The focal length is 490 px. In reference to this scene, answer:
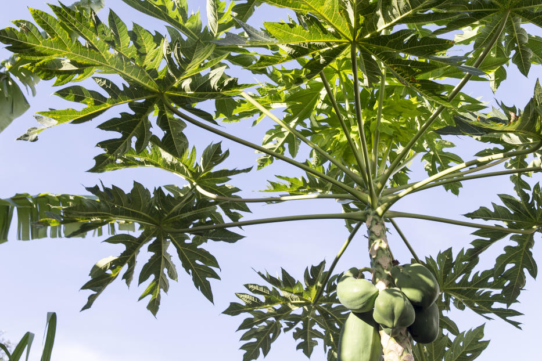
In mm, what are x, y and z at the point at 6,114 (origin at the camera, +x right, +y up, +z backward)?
(-3266, 821, -6254)

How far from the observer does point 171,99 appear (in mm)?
2629

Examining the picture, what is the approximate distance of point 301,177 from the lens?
381cm

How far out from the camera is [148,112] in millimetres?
2625

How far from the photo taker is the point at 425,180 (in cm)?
257

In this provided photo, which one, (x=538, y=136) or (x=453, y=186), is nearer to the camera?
(x=538, y=136)

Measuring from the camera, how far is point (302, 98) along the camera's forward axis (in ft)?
11.2

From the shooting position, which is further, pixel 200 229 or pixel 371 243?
pixel 200 229

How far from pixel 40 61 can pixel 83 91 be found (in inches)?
9.0

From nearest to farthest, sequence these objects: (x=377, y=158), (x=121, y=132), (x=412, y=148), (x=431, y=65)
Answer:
(x=431, y=65), (x=121, y=132), (x=377, y=158), (x=412, y=148)

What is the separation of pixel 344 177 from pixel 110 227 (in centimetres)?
377

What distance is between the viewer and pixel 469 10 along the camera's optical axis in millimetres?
2144

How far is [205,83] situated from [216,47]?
1.16 ft

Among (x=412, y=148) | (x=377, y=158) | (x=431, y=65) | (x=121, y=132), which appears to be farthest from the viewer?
(x=412, y=148)

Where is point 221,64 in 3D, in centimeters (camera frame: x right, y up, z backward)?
(-29, 67, -284)

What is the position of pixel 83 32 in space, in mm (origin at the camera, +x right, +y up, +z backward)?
(-877, 696, -2328)

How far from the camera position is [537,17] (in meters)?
2.29

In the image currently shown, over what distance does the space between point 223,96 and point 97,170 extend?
0.84 m

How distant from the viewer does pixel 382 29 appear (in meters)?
2.04

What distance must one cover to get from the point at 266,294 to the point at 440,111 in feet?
5.61

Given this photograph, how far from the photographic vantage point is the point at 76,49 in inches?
91.7

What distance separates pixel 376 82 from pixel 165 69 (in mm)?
1063
